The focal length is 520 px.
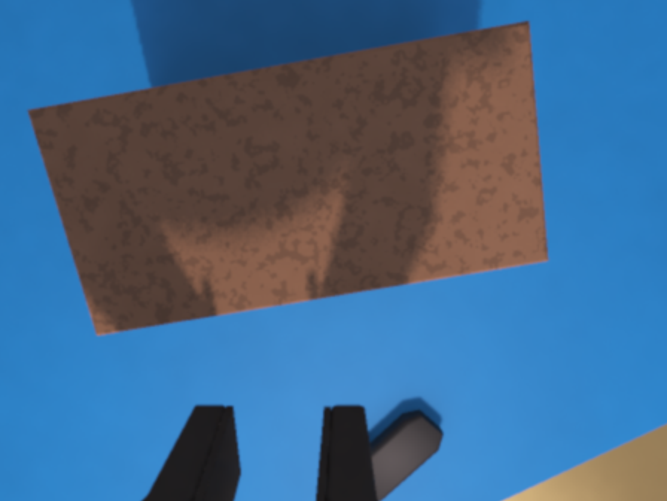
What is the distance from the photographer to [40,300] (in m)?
0.204

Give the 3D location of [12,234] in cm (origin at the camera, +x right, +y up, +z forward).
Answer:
(-12.0, 0.6, 19.6)

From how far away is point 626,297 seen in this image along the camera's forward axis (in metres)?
0.204

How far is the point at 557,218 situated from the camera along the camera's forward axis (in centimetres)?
19.4

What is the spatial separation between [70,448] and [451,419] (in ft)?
0.520

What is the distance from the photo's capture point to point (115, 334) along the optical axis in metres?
0.208

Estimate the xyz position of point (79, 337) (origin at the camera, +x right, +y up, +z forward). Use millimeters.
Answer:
(-100, -34, 209)

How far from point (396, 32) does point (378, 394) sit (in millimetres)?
140

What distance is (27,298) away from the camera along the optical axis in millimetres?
204

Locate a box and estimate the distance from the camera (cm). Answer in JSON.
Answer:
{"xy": [301, 179], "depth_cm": 11.0}

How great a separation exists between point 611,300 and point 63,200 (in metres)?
0.193

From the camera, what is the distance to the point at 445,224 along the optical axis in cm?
11.3

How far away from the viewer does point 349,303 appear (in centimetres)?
20.4

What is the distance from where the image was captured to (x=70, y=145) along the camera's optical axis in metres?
0.108

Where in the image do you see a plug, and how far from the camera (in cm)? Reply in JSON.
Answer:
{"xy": [402, 449], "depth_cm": 21.5}

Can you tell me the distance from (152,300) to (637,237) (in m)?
0.175
